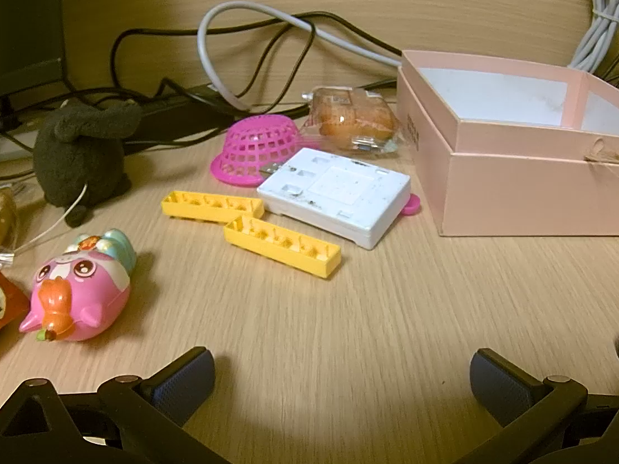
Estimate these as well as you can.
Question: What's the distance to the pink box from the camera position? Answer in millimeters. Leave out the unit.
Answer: 211

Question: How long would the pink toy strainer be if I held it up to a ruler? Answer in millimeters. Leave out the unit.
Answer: 68

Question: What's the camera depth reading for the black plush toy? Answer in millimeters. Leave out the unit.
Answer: 226

